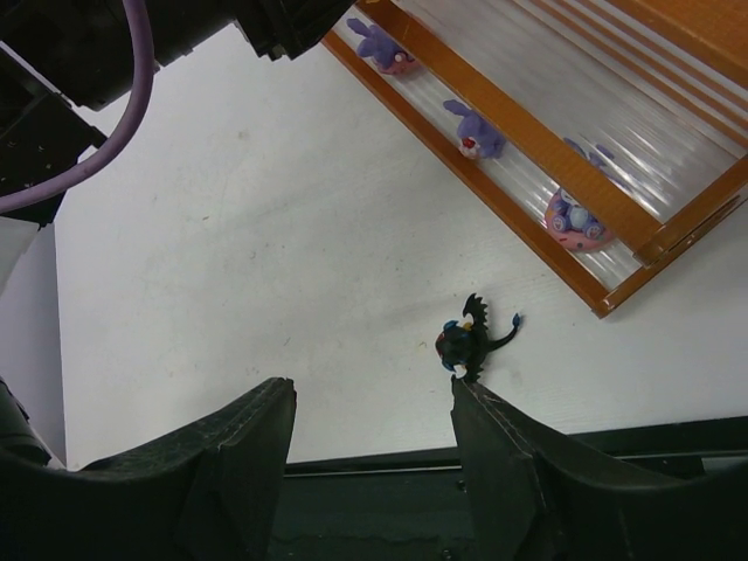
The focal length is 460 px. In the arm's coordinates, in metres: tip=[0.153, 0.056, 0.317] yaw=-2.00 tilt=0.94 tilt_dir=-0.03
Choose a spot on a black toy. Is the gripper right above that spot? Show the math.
Black toy: at (465, 345)
Going straight down, the gripper lands at: (528, 290)
Offset right in the picture ≈ -0.046 m
Offset up in the picture ≈ -0.049 m
Picture right, in the arm's axes = (cos(yaw), sin(yaw)) = (cos(-2.00), sin(-2.00)) = (-0.416, -0.909)
Picture up, in the arm's axes = (-sin(yaw), cos(yaw)) = (0.909, -0.416)
Move = offset right × picture right + offset up × picture up = -0.046 × (-0.416, -0.909) + (-0.049) × (0.909, -0.416) = (-0.025, 0.062) m
Target = tip + move = (0.153, 0.056) + (-0.025, 0.062) = (0.128, 0.118) m
Distance to move = √((-0.025)² + 0.062²) = 0.067 m
Lined up (within 0.02 m)? 0.067 ≥ 0.02, so no
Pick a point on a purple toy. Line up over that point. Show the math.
Purple toy: at (390, 57)
Going straight down, the gripper lands at: (528, 290)
Offset right in the picture ≈ -0.142 m
Offset up in the picture ≈ 0.247 m
Picture right, in the arm's axes = (cos(yaw), sin(yaw)) = (cos(-2.00), sin(-2.00)) = (-0.416, -0.909)
Picture up, in the arm's axes = (-sin(yaw), cos(yaw)) = (0.909, -0.416)
Move = offset right × picture right + offset up × picture up = -0.142 × (-0.416, -0.909) + 0.247 × (0.909, -0.416) = (0.284, 0.026) m
Target = tip + move = (0.153, 0.056) + (0.284, 0.026) = (0.437, 0.082) m
Distance to move = √(0.284² + 0.026²) = 0.285 m
Lined up before the move (within 0.02 m)? 0.285 ≥ 0.02, so no
